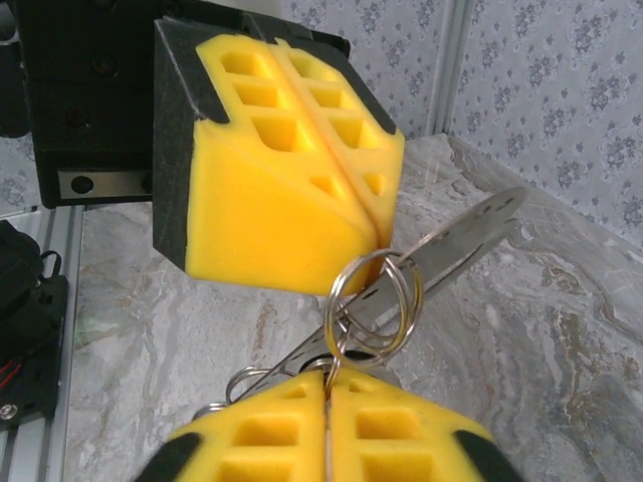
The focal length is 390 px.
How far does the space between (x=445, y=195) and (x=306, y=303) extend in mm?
324

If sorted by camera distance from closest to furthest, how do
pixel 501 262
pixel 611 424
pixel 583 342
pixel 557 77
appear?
1. pixel 611 424
2. pixel 583 342
3. pixel 501 262
4. pixel 557 77

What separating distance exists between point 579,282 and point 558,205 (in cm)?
18.3

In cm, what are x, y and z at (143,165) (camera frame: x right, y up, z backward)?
(-5.8, 2.5, -12.6)

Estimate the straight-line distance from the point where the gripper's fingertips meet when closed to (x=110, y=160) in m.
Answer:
0.09

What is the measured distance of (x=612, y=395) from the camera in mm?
375

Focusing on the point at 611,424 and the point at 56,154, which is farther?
the point at 611,424

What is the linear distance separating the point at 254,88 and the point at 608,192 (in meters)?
0.67

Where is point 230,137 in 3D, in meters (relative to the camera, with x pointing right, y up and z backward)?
(-0.016, 0.018, -0.069)

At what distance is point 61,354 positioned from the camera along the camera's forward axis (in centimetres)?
42.1

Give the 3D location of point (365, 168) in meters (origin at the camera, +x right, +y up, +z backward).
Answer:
(0.009, 0.015, -0.080)

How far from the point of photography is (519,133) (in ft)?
2.31

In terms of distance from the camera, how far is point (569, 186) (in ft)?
2.10

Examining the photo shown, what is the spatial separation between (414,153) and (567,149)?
259mm

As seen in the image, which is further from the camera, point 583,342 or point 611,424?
point 583,342

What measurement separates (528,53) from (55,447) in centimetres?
82.4

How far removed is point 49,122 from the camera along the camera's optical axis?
0.10 metres

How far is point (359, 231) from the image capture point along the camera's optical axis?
0.227 feet

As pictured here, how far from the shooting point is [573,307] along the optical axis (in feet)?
1.51

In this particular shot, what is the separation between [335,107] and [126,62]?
0.06 metres

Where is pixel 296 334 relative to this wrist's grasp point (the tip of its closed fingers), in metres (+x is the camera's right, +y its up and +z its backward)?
(-0.030, -0.069, -0.345)

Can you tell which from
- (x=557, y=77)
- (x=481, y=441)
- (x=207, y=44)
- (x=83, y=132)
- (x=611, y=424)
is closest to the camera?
(x=481, y=441)

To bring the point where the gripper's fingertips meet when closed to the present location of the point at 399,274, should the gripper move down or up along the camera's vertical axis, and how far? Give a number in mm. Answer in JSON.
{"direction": "up", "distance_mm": 29}

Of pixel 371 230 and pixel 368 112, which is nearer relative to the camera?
pixel 371 230

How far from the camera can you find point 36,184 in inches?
24.75

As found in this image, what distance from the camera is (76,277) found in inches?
20.22

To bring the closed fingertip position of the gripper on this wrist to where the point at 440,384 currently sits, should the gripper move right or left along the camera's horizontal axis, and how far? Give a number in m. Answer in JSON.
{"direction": "right", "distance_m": 0.116}
